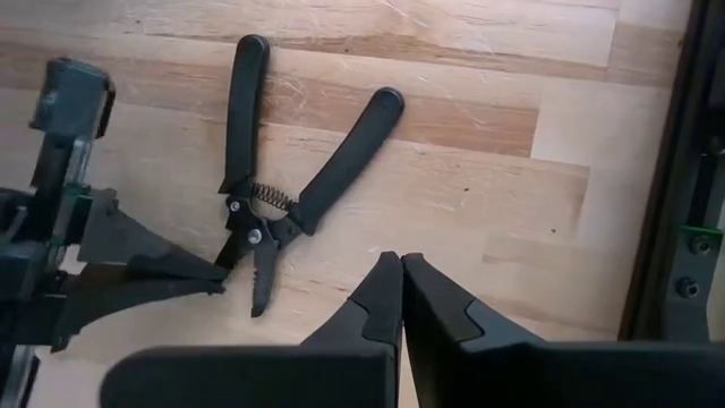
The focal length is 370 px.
Q1. check: width of the ribbed dark handle at (x=325, y=188) < 0.79 cm? True or false?
A1. false

Q2. Depth of the ribbed dark handle at (x=325, y=188) from the viewer?
A2. 21.2 cm

Q3. What's your best estimate of how long the ribbed dark handle at (x=325, y=188) is?
A3. 9.4 cm

